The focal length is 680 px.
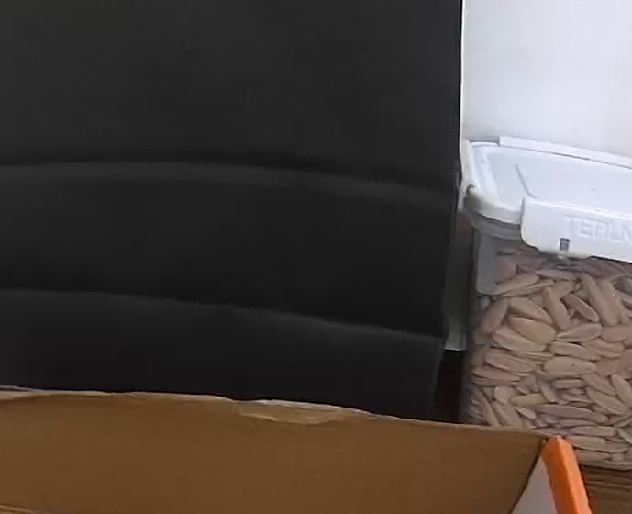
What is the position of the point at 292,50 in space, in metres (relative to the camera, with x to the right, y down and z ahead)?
(-0.007, -0.077, 0.243)

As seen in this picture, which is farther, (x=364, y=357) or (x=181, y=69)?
(x=364, y=357)

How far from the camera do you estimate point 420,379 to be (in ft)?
0.918

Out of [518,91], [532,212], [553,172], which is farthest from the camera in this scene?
[518,91]

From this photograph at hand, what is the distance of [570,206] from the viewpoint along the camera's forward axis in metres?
0.246

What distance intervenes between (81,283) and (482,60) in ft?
0.738

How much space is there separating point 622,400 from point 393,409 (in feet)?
0.330

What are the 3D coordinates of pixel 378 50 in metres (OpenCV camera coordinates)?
(0.023, -0.074, 0.235)

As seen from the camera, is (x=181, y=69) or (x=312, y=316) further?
(x=312, y=316)

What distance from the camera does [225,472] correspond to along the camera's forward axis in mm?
221

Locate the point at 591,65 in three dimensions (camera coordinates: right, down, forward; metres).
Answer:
(0.139, -0.106, 0.323)

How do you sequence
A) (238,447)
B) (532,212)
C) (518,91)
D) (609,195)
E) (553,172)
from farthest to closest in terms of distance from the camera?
(518,91) → (553,172) → (609,195) → (532,212) → (238,447)

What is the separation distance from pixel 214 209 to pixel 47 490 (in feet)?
0.424

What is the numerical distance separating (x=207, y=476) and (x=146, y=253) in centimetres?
10.6

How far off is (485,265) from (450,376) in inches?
2.94

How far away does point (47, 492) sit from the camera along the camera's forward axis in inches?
9.39

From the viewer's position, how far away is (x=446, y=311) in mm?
269

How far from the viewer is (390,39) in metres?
0.232

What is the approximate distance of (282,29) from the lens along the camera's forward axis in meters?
0.241

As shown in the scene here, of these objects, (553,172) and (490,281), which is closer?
(490,281)

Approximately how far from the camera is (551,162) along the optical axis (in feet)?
1.008

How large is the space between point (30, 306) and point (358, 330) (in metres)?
0.156

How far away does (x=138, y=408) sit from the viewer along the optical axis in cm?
21.6
